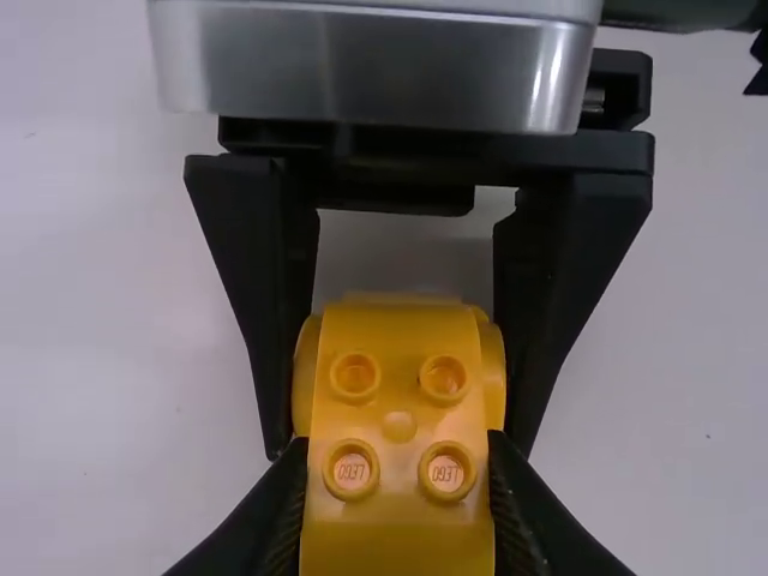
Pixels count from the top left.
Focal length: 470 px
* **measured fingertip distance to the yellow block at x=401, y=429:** 1.3 cm
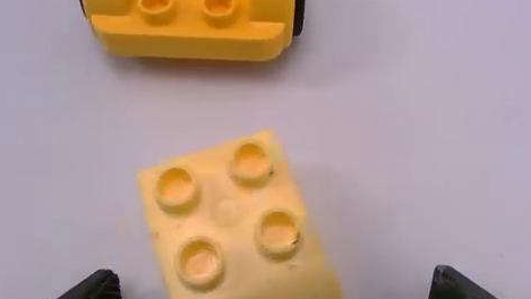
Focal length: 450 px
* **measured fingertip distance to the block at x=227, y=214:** 2.1 cm
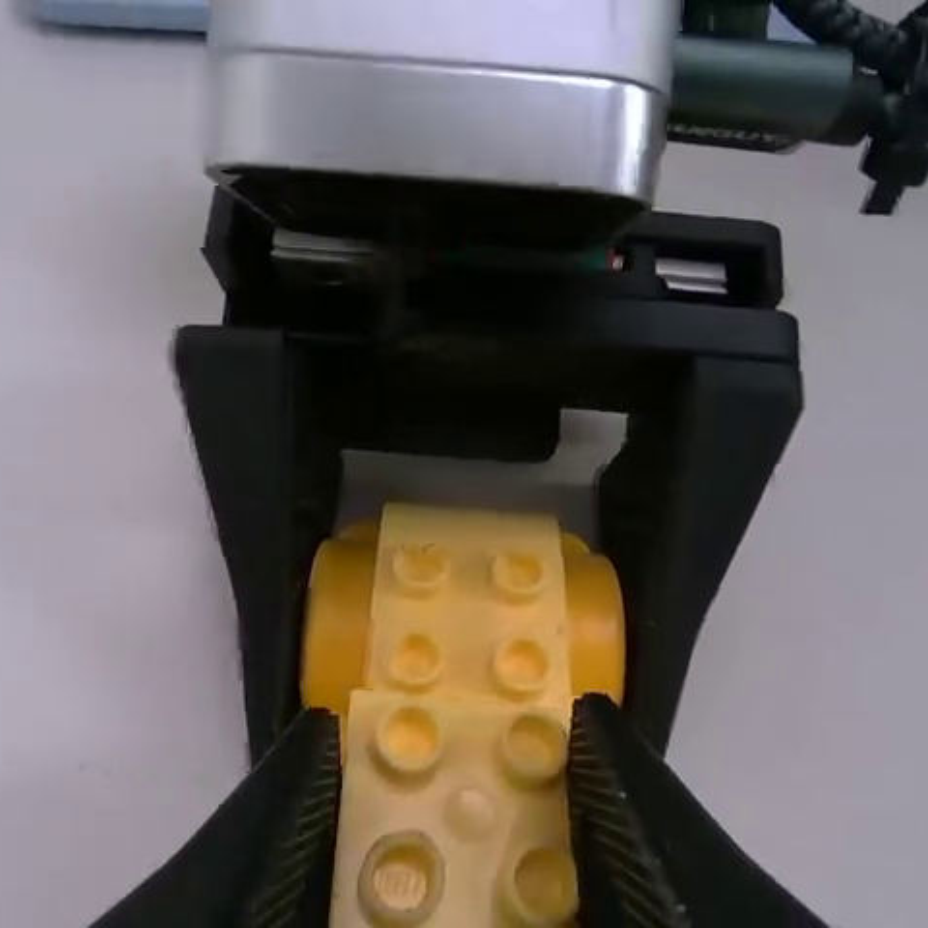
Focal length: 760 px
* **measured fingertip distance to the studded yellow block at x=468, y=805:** 1.0 cm
